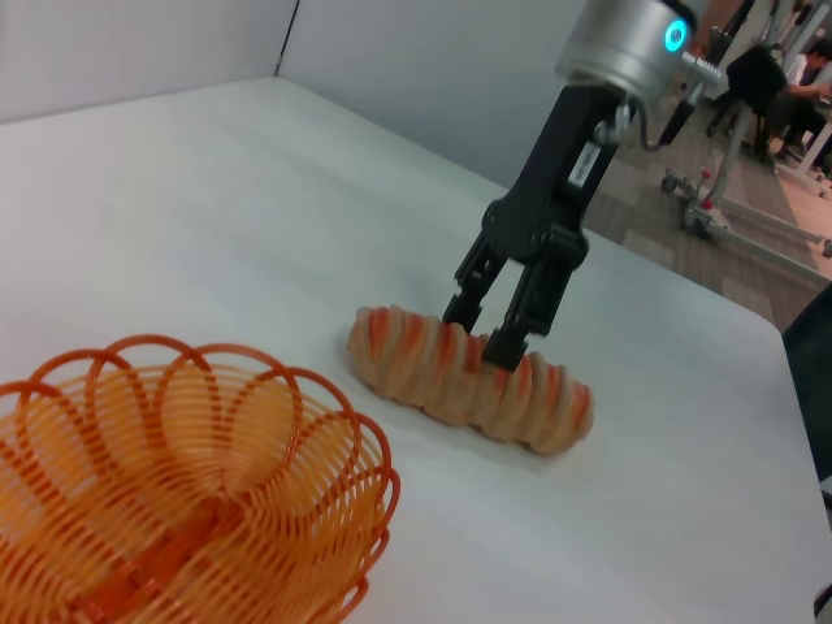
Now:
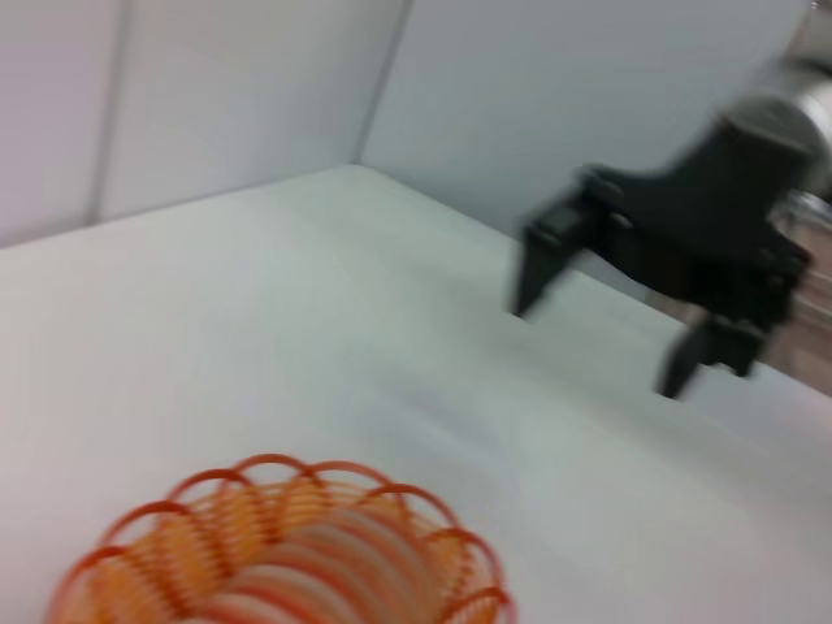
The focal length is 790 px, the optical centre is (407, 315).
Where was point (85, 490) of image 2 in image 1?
out of view
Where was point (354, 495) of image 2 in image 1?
[242, 380]
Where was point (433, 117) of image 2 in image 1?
[354, 27]
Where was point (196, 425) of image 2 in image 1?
[84, 321]
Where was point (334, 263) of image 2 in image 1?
[246, 171]
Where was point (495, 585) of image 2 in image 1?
[384, 464]
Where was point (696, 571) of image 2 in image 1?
[597, 461]
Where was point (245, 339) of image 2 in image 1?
[142, 241]
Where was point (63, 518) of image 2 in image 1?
out of view
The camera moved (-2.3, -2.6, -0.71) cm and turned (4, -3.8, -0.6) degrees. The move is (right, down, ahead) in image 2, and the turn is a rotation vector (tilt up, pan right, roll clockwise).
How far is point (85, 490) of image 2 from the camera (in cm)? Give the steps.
In image 1: out of view, so can't triangulate
Depth ≈ 33.0 cm
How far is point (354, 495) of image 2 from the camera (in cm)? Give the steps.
In image 1: (242, 380)
Lens distortion: small
Corrected for the turn = (242, 380) rotated by (-4, 3.8, 0.6) degrees = (294, 433)
Shift in y = 433 - 495 = -62 px
Pixels from centre = 433 - 315 = 118 px
Depth = (focal length × move down - pixels from centre × move ahead) / shift = (790 × (-2.6) - 118 × (-0.71)) / (-62) = (-2054 - (-83.78)) / (-62) = -1970.22 / (-62) = 31.8 cm
